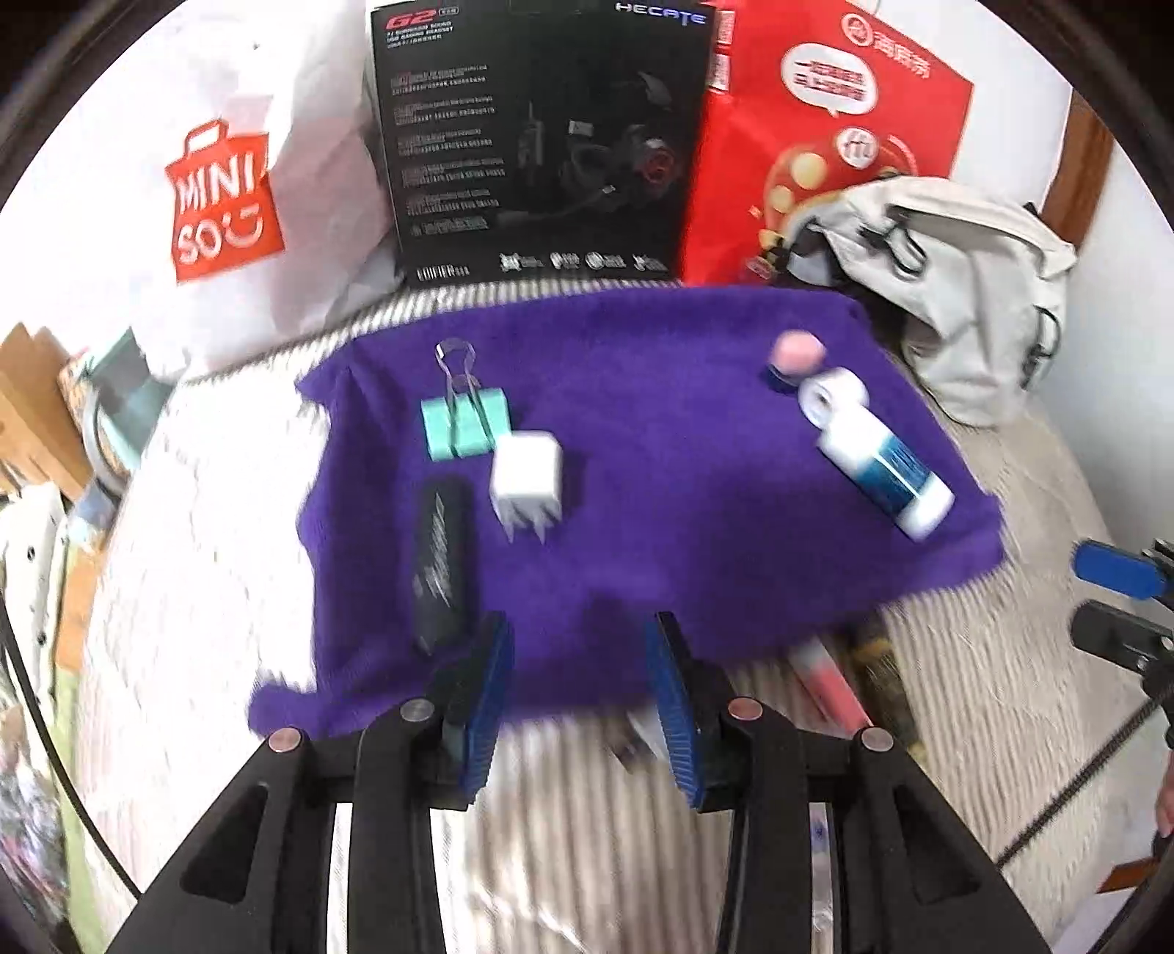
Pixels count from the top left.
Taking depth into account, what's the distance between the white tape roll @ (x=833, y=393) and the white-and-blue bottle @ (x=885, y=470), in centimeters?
~5.4 centimeters.
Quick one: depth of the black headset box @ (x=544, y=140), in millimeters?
~218 millimeters.
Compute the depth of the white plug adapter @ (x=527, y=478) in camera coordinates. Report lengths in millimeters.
~184 millimeters.
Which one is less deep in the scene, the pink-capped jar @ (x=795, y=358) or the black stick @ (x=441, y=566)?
The black stick.
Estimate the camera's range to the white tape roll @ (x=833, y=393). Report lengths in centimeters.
~21.8 centimeters.
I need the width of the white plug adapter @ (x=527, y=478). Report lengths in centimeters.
~3.0 centimeters.
